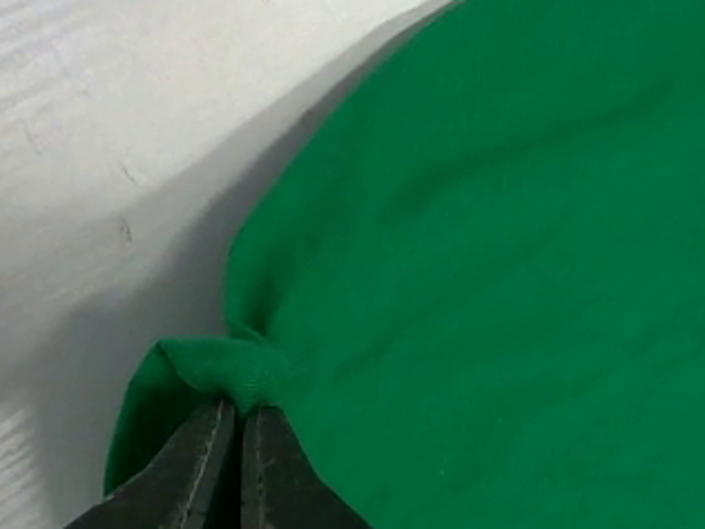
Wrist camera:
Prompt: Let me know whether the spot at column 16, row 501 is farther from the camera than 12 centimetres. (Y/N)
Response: Y

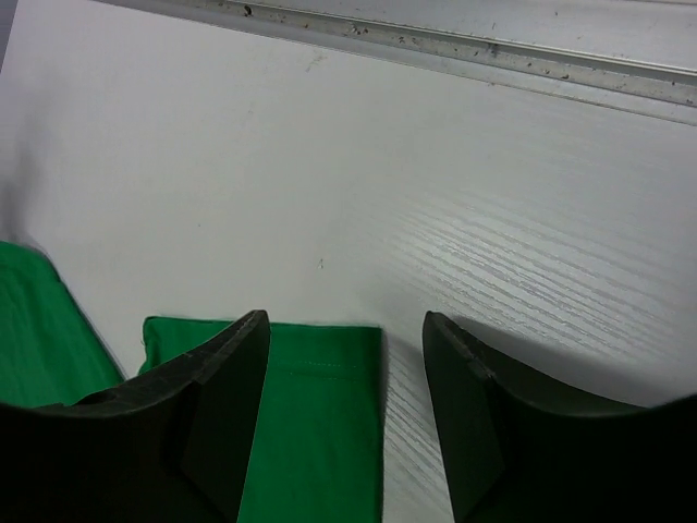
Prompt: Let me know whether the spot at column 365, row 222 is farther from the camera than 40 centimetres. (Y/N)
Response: N

